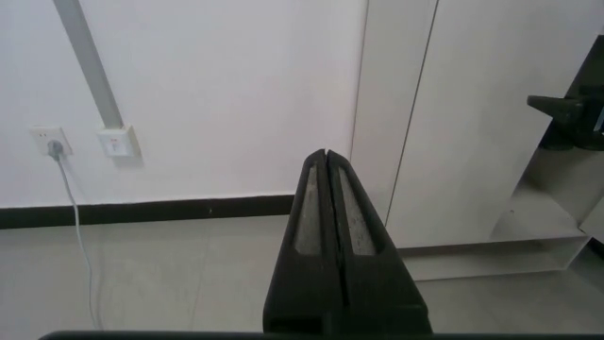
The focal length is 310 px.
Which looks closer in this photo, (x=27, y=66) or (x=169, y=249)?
(x=27, y=66)

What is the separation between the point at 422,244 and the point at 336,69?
37.4cm

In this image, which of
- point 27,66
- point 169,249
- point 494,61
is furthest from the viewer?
point 169,249

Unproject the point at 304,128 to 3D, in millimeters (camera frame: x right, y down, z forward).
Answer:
(11, -98, 652)

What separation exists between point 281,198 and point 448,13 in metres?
0.506

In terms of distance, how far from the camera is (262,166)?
690 mm

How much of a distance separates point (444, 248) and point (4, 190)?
0.984 metres

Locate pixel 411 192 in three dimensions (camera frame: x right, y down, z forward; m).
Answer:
(0.181, 0.028, 0.492)

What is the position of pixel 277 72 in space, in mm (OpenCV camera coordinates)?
(-41, -197, 583)

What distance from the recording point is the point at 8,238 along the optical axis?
0.678m

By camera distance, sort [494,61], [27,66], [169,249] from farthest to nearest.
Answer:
[169,249]
[27,66]
[494,61]

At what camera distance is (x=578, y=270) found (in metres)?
0.704

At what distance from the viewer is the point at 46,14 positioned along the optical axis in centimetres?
49.1

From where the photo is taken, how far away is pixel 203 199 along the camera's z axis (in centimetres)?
71.0

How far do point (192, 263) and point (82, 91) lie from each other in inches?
15.71

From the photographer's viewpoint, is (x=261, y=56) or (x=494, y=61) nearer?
(x=494, y=61)

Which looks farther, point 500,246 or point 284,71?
point 500,246

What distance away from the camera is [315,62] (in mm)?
581

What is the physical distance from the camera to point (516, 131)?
0.450 metres

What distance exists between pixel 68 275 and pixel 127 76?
0.430 metres

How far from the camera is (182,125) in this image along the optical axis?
0.615m

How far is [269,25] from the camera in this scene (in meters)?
0.541

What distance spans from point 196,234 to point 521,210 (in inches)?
28.82
